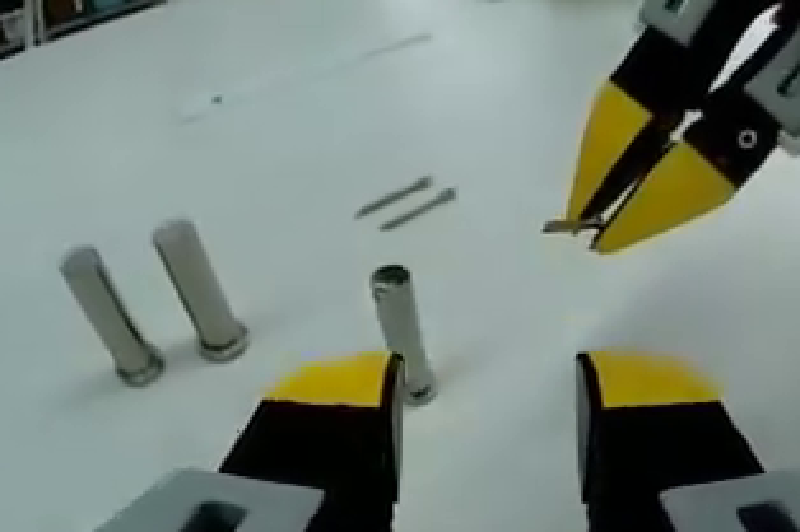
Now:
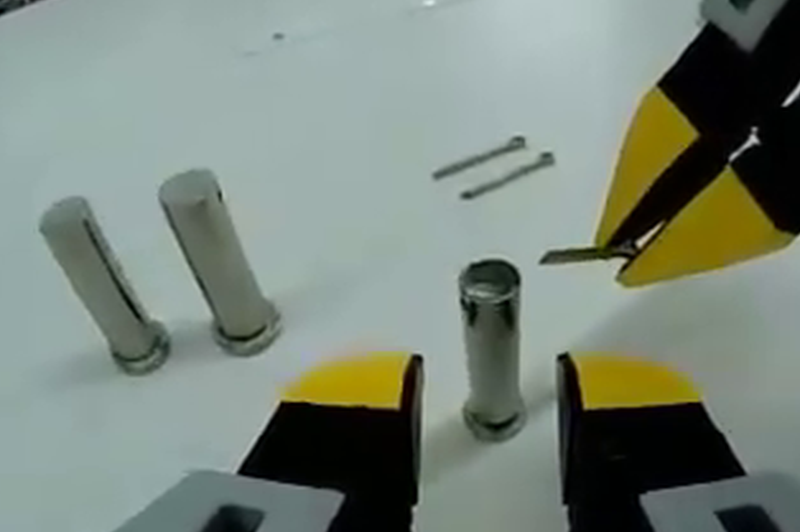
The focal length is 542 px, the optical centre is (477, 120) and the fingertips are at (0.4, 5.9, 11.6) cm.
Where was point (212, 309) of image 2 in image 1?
[196, 327]
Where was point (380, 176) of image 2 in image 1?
[313, 217]
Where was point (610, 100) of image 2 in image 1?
[524, 132]
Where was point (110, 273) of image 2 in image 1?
[116, 304]
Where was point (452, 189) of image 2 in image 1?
[372, 223]
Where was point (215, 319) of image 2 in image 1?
[198, 335]
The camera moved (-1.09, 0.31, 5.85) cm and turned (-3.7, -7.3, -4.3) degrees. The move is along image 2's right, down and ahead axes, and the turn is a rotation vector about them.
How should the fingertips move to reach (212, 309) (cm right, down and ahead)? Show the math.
Same point in image 1: (196, 327)
Lens distortion: too large to triangulate
Depth by eye ≈ 15.7 cm
Right of the camera ≈ -8.8 cm
Down from the camera ≈ 6.3 cm
From the fingertips = (right, down, depth) − fingertips = (-8.8, 6.3, 15.7) − (0.4, 5.9, 11.6) = (-9.2, 0.4, 4.1) cm
If I closed now, would that point be between the fingertips? no
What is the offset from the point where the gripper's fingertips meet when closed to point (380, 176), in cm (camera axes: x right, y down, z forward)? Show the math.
Same point in image 1: (313, 217)
Lens distortion: small
With the camera's turn undone = (313, 217) rotated by (3.7, 7.3, 4.3) degrees = (382, 169)
Parallax in y = 169 − 176 = -7 px, too small to triangulate
Depth by eye ≈ 25.6 cm
Right of the camera = (x − centre x) × depth ÷ focal length = (380 − 477) × 25.6 ÷ 542 = -4.6 cm
Down from the camera = (y − centre y) × depth ÷ focal length = (176 − 120) × 25.6 ÷ 542 = 2.6 cm
From the fingertips = (right, down, depth) − fingertips = (-4.6, 2.6, 25.6) − (0.4, 5.9, 11.6) = (-5.0, -3.3, 14.0) cm
If I closed now, would that point be between the fingertips? no
